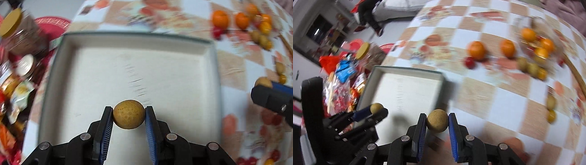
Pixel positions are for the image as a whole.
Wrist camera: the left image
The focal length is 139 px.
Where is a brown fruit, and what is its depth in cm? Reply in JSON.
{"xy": [128, 117], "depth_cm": 10.4}
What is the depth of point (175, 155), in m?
0.06
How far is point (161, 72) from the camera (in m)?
0.18
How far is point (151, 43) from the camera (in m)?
0.18
